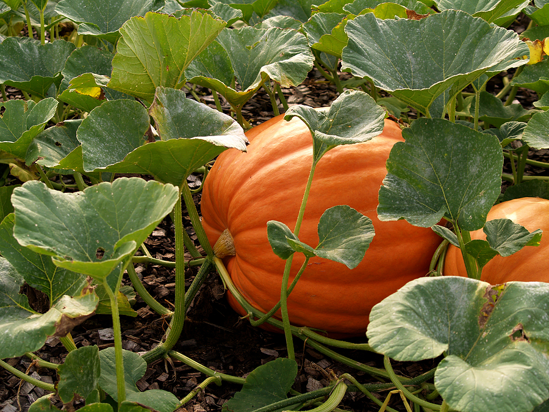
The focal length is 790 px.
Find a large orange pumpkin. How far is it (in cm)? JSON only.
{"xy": [280, 201], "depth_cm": 160.2}
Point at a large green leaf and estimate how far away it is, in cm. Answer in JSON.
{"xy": [427, 54], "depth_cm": 152.6}
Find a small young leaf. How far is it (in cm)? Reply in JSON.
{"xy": [341, 121], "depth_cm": 145.1}
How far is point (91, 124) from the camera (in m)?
1.437
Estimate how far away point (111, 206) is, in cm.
125.6
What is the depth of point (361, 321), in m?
1.615
